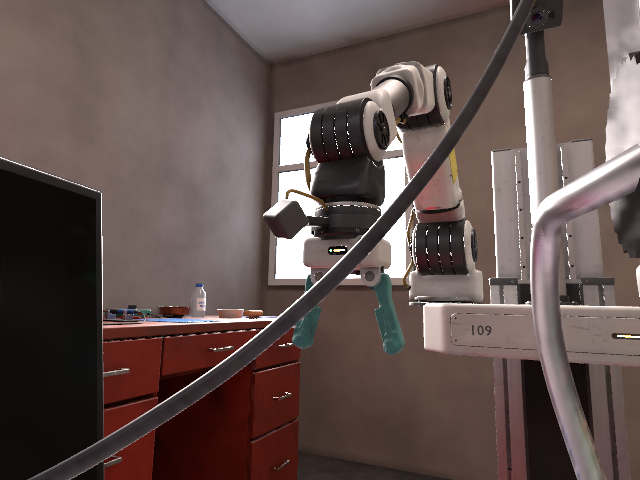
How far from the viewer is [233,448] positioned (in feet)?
4.934

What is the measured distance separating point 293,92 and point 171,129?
105.6 cm

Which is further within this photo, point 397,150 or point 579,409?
point 397,150

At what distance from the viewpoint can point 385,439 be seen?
7.336 ft

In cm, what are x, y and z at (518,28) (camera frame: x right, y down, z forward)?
(5.1, -5.4, 10.7)

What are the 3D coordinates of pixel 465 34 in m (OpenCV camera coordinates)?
(0.829, -1.172, 2.383)

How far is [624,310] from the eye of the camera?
1.874 feet

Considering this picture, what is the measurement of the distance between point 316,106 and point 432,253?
2158 mm

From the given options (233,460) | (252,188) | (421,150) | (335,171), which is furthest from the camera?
(252,188)

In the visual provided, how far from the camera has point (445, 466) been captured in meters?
2.095

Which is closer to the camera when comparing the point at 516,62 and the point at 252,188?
the point at 516,62

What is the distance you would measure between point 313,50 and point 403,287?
1655 millimetres

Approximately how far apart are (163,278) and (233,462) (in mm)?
877

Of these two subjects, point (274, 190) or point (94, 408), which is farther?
point (274, 190)

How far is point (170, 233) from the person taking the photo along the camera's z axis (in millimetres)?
2008

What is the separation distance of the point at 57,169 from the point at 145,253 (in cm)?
50.1

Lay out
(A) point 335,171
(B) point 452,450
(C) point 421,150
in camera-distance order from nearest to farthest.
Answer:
(A) point 335,171 → (C) point 421,150 → (B) point 452,450

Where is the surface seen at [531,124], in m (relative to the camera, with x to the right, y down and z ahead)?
(0.425, -0.232, 0.839)

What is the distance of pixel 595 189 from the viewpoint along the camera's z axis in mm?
67

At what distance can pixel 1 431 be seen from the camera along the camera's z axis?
7.77 inches

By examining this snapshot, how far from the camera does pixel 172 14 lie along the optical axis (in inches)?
82.23

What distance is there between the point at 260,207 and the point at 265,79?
90.1 centimetres

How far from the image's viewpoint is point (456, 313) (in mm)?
661
